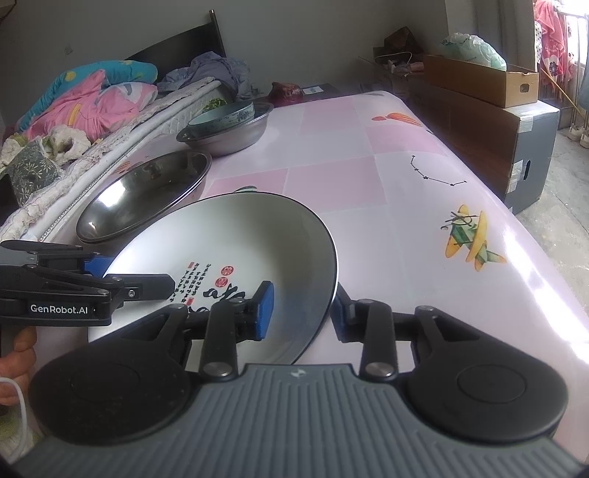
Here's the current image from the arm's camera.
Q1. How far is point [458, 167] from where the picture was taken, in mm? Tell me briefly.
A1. Relative to the camera, point [458, 167] sits at a depth of 274 millimetres.

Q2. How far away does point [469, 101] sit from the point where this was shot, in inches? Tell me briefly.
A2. Measured from the camera, point [469, 101] is 28.5 inches away.

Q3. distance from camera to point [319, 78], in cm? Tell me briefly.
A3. In camera coordinates, point [319, 78] has a depth of 177.9 centimetres.

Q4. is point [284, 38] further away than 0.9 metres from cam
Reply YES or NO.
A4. YES.

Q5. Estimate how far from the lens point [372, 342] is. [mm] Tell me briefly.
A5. From where the picture was taken, point [372, 342] is about 69 millimetres away.

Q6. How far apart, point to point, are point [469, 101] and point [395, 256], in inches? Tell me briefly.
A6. As the crow flies, point [469, 101] to point [395, 256] is 33.6 inches.

